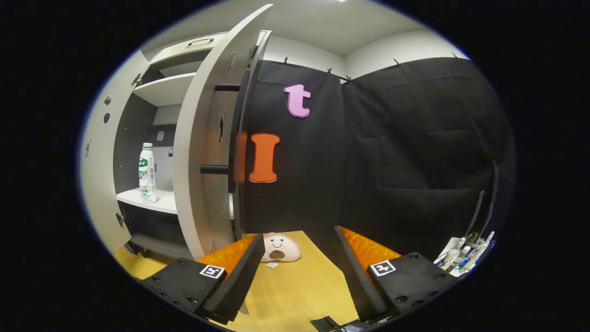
Compare the depth of the spot at pixel (302, 269) and the spot at pixel (309, 204); which is closer to the camera?

The spot at pixel (302, 269).

Tell me which of the spot at pixel (348, 210) and the spot at pixel (410, 198) sits nearer to the lens.

The spot at pixel (410, 198).

Depth reading at the spot at pixel (350, 153)?

~1036 millimetres.

Please compute the straight-line distance between the spot at pixel (404, 105) and the spot at pixel (350, 153).

~580 millimetres.

Roughly how far is the spot at pixel (309, 204) from the spot at pixel (410, 198) in the actual scene?

~686 millimetres.

Give me the depth of the spot at pixel (416, 121).

~633 millimetres.

For this image, determine the depth of the spot at pixel (404, 105).

~685 millimetres.

